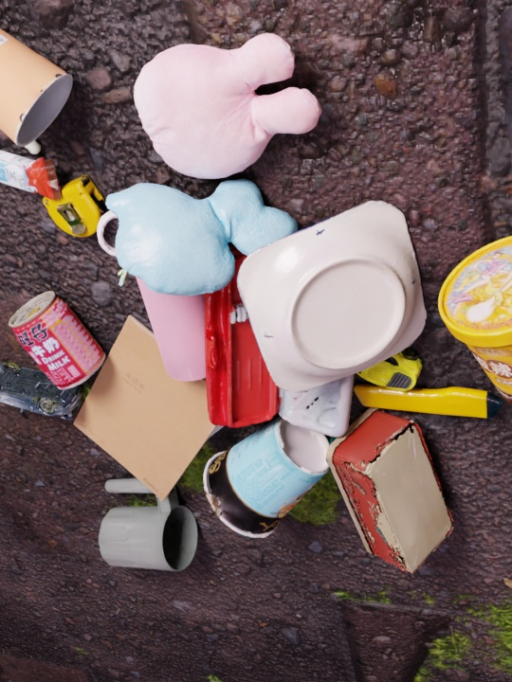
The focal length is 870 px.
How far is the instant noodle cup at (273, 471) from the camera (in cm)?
96.7
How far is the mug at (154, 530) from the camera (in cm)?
113.4
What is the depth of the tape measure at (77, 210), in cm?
86.0
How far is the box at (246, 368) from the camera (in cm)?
85.8
